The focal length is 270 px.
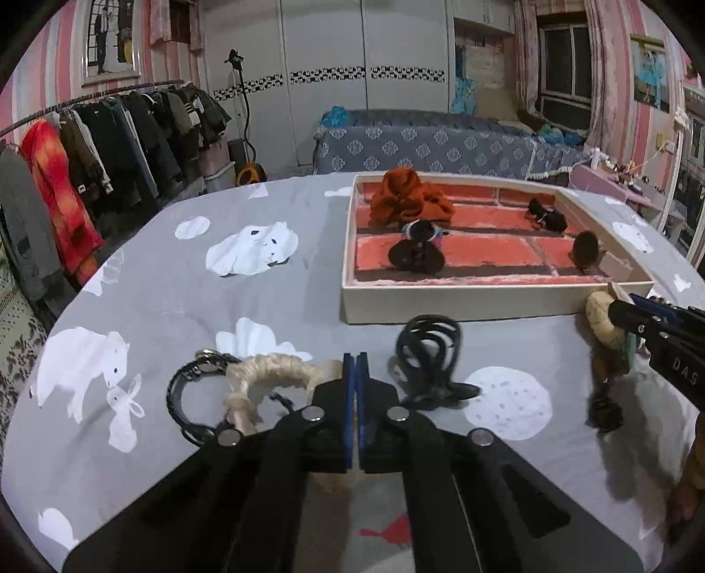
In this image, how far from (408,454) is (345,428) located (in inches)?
0.87

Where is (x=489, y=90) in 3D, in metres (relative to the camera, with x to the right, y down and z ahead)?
(1.759, -2.559, 2.458)

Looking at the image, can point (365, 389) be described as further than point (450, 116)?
No

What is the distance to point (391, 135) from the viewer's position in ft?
3.995

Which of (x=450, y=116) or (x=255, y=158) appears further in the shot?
(x=255, y=158)

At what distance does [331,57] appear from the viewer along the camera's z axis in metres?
2.272

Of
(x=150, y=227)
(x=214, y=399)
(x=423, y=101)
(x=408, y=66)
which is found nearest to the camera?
(x=214, y=399)

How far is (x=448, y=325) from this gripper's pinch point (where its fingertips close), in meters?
0.055

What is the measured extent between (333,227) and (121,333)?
0.258 m

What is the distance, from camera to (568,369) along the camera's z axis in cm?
14.1

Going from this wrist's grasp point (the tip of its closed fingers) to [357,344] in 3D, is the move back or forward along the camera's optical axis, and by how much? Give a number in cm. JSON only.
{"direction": "forward", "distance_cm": 4.9}

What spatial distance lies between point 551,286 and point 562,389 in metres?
0.074

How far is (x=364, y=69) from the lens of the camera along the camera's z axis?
2383 millimetres

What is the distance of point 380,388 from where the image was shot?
9.6 cm

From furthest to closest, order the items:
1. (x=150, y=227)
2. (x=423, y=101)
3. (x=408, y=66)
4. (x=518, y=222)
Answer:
(x=423, y=101)
(x=408, y=66)
(x=150, y=227)
(x=518, y=222)

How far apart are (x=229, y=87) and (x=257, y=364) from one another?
363.0 cm

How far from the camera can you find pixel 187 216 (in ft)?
1.205

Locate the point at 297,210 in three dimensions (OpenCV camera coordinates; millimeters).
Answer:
(-74, -104, 344)

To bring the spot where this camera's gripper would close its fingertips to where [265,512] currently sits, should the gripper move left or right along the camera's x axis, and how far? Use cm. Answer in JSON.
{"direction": "left", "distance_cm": 1.8}

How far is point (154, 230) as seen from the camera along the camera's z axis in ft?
1.129

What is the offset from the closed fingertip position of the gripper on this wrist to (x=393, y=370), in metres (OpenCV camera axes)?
(0.025, 0.015, 0.031)

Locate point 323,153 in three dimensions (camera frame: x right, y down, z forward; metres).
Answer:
(-0.152, -0.690, 1.254)

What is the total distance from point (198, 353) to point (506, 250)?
11.54 inches

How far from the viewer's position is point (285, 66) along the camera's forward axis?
2.297 metres

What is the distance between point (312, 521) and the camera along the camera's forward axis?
0.305 ft

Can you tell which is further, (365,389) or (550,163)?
(550,163)

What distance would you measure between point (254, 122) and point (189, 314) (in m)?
3.407
